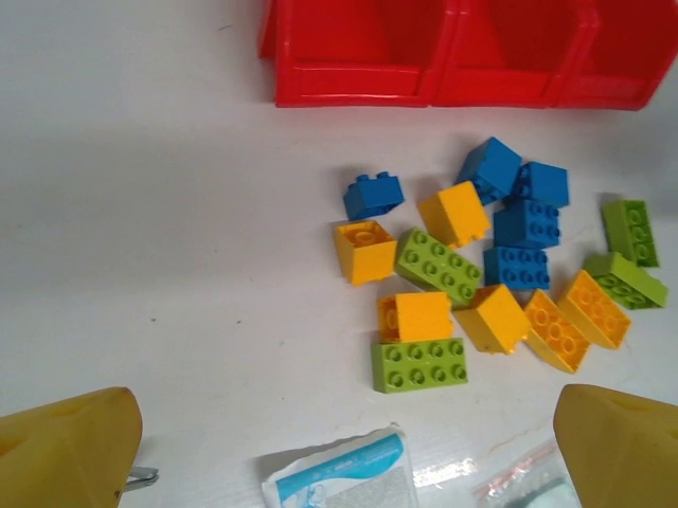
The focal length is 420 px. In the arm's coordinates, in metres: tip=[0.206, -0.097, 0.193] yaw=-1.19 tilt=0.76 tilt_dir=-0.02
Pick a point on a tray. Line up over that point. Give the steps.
Tray: at (424, 74)
Spot straight below the gripper: (247, 376)
Offset right in the picture ≈ 0.109 m
Offset up in the picture ≈ 0.206 m
Picture right, in the arm's axes = (cos(yaw), sin(yaw)) = (cos(-1.19), sin(-1.19)) = (0.372, -0.928)
Picture up, in the arm's axes = (-sin(yaw), cos(yaw)) = (0.928, 0.372)
Move = offset right · picture right + offset up · picture up = 0.109 · (0.372, -0.928) + 0.206 · (0.928, 0.372) = (0.232, -0.025) m
New position = tip + move = (0.206, -0.097) + (0.232, -0.025) = (0.438, -0.122) m
Distance to move = √(0.232² + (-0.025)²) = 0.233 m
Already lined up (within 0.02 m)? 0.233 ≥ 0.02, so no
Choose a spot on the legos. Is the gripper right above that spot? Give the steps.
Legos: at (487, 275)
Spot straight below the gripper: (247, 376)
Offset right in the picture ≈ 0.182 m
Offset up in the picture ≈ 0.072 m
Picture right, in the arm's axes = (cos(yaw), sin(yaw)) = (cos(-1.19), sin(-1.19)) = (0.372, -0.928)
Picture up, in the arm's axes = (-sin(yaw), cos(yaw)) = (0.928, 0.372)
Move = offset right · picture right + offset up · picture up = 0.182 · (0.372, -0.928) + 0.072 · (0.928, 0.372) = (0.135, -0.142) m
New position = tip + move = (0.206, -0.097) + (0.135, -0.142) = (0.341, -0.239) m
Distance to move = √(0.135² + (-0.142)²) = 0.196 m
Lined up (within 0.02 m)? 0.196 ≥ 0.02, so no
